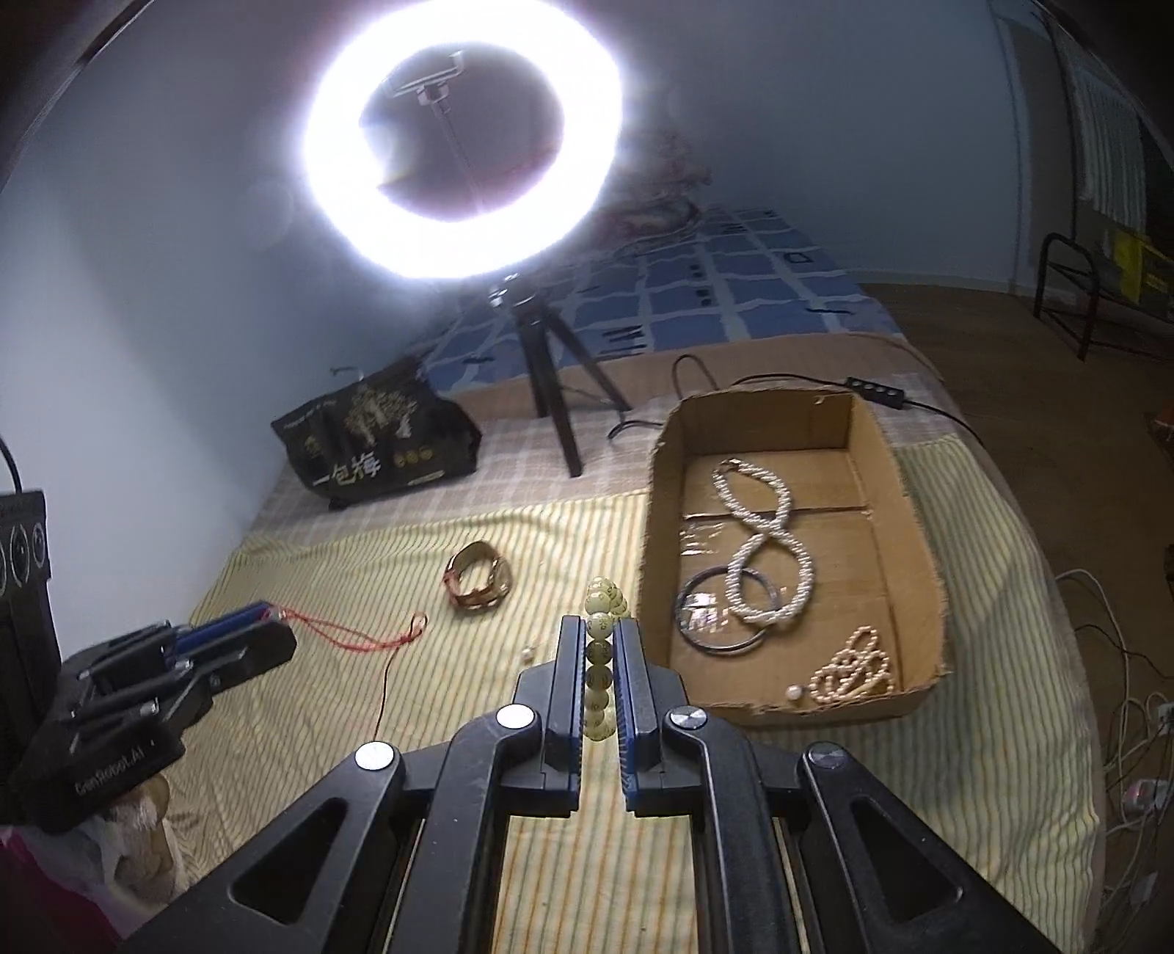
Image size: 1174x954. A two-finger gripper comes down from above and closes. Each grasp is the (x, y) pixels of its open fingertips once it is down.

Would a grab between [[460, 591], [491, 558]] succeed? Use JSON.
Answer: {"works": false, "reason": "too_narrow"}

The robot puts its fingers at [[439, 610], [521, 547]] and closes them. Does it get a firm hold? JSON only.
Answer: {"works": true}

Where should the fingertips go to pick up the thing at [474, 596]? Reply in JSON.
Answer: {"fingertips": [[443, 603], [511, 548]]}

